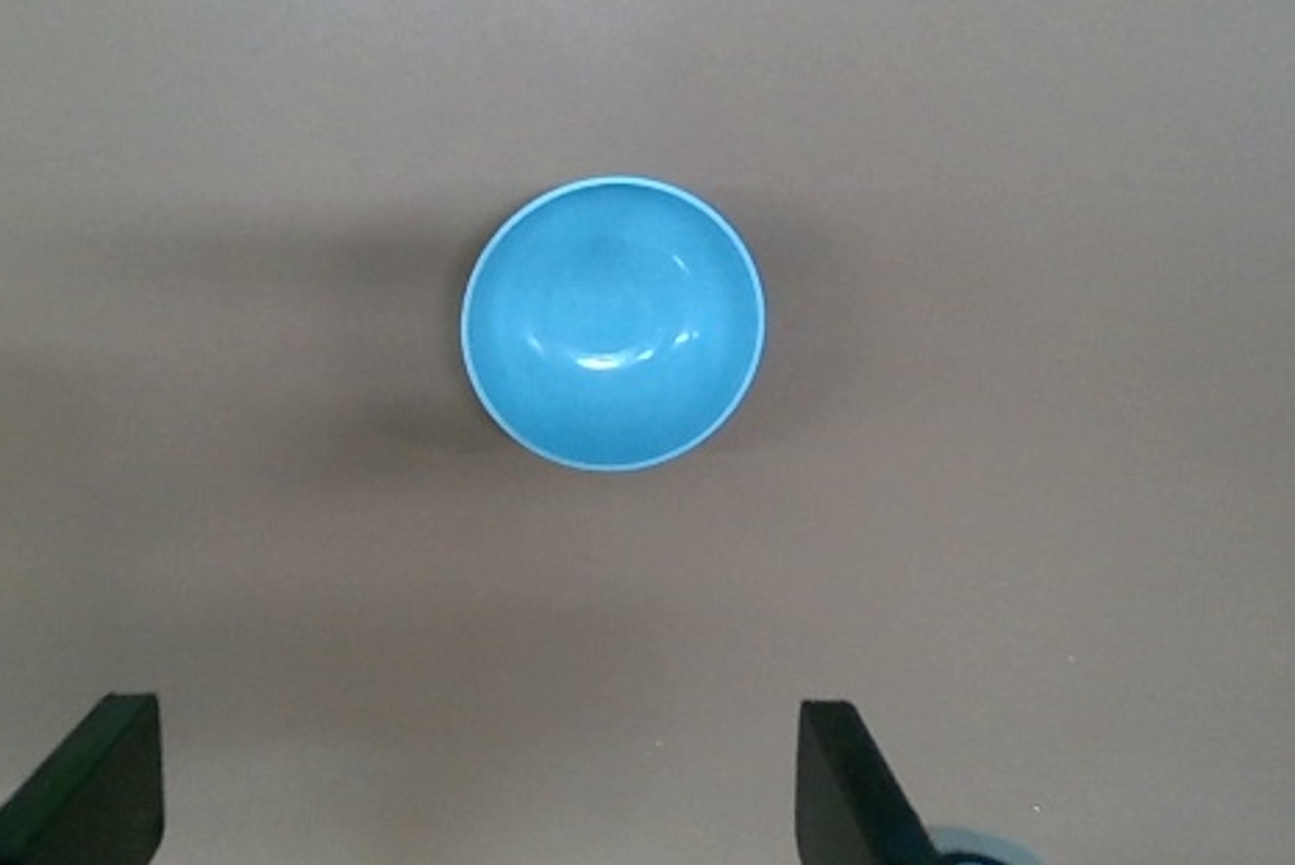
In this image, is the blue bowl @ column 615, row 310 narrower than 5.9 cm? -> No.
